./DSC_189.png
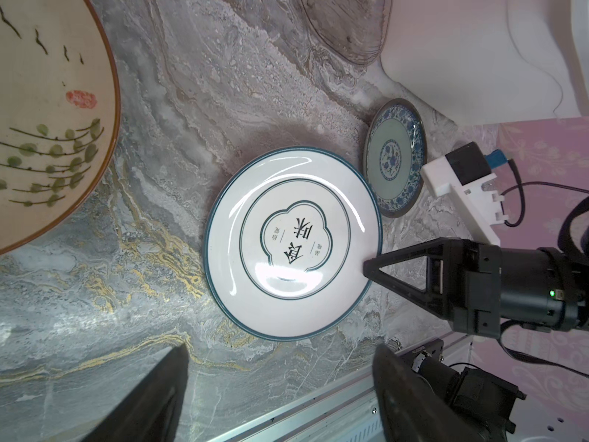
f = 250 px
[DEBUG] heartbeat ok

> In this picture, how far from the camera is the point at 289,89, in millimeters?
250 millimeters
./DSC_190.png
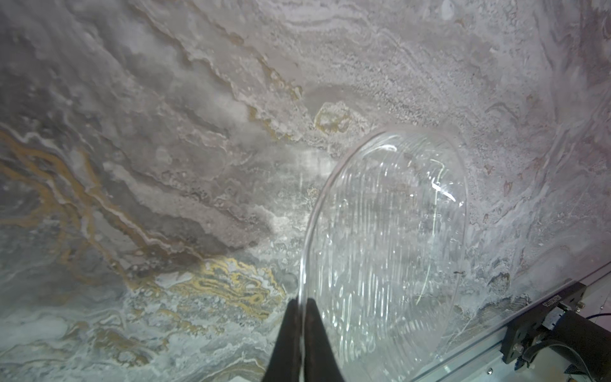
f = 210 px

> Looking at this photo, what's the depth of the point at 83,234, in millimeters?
90 millimeters
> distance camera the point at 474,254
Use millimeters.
215 millimeters
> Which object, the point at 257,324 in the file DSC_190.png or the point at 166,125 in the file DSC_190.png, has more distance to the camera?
the point at 257,324 in the file DSC_190.png
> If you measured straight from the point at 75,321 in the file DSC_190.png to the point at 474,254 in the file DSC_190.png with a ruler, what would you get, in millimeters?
300 millimeters
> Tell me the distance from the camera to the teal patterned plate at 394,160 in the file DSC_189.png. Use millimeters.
375 millimeters
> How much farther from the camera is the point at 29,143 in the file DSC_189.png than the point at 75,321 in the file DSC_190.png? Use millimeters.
42 millimeters
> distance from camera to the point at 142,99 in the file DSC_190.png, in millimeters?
85 millimeters
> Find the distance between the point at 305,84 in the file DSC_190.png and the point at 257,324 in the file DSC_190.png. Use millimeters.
136 millimeters
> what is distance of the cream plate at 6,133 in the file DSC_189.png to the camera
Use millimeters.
135 millimeters
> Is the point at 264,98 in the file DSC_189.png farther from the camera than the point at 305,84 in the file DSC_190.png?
yes
